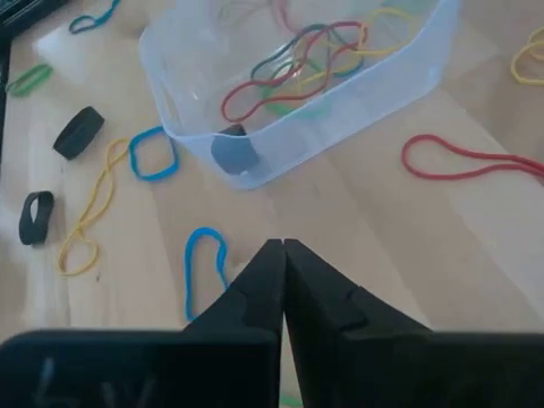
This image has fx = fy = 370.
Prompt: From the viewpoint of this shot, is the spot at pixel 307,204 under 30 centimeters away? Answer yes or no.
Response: Yes

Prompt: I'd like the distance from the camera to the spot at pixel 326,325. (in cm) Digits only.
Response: 6.9

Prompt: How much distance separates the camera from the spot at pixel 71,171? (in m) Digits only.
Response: 0.362

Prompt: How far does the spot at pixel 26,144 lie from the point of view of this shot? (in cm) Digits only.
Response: 41.4

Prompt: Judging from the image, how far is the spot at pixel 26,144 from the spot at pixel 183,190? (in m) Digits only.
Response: 0.251

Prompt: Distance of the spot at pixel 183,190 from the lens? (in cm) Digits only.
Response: 30.1

